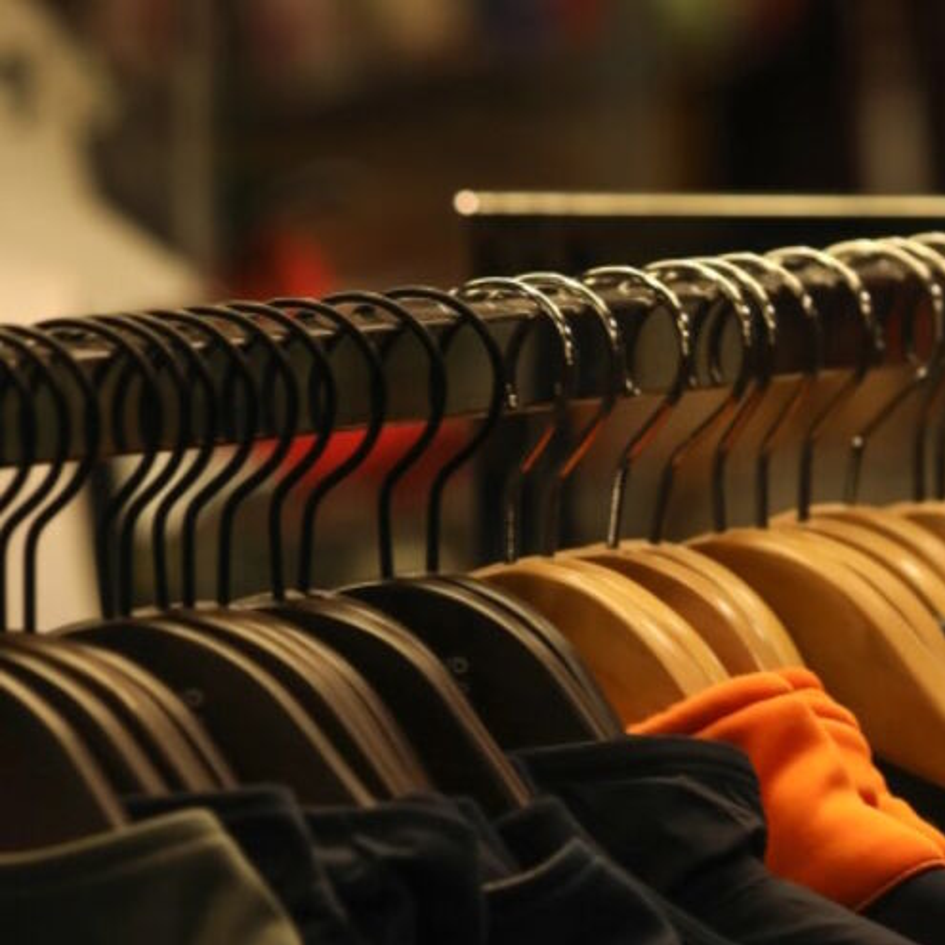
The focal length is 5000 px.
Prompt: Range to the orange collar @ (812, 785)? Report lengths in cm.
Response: 192.0

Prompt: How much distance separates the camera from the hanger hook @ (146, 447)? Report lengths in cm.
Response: 193.1

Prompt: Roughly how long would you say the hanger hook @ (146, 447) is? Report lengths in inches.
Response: 4.4

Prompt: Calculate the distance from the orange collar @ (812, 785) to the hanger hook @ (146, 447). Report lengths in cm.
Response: 28.9

